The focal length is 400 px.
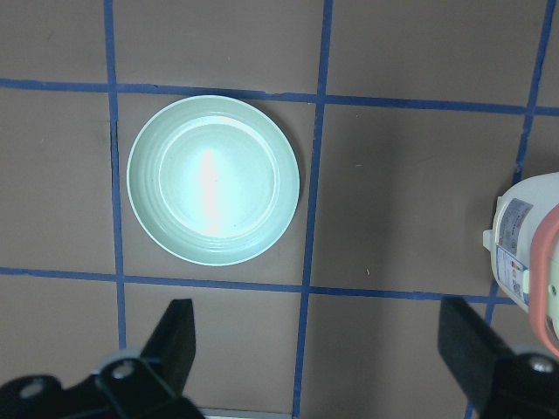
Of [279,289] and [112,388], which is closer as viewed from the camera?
[112,388]

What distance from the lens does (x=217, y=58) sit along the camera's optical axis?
18.25 inches

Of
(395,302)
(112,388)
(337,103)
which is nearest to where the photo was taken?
(112,388)

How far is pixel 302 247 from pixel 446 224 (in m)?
0.18

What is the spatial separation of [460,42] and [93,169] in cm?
45.6

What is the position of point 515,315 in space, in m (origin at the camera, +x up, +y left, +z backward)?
(-0.136, -0.295, -0.512)

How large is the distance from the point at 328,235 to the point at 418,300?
14.3 centimetres

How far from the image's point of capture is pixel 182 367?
0.12 m

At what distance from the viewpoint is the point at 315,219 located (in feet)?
1.63

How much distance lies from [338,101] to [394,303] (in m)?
0.26

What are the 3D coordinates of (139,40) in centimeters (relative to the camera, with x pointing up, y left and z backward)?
(19.3, 16.5, -46.2)

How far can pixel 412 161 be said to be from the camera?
481mm

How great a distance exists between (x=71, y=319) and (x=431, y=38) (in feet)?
1.84

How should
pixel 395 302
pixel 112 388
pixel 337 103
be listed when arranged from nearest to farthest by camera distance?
1. pixel 112 388
2. pixel 337 103
3. pixel 395 302

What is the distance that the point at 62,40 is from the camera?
18.25 inches

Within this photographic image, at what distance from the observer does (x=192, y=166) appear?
48.2cm

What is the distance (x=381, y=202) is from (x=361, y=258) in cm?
7.4

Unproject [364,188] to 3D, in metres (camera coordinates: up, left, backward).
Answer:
(0.024, -0.098, -0.488)

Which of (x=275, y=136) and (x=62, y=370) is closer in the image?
(x=275, y=136)

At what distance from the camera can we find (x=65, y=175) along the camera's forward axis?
0.49 m

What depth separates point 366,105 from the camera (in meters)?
0.47

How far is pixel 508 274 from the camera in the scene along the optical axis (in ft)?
1.41
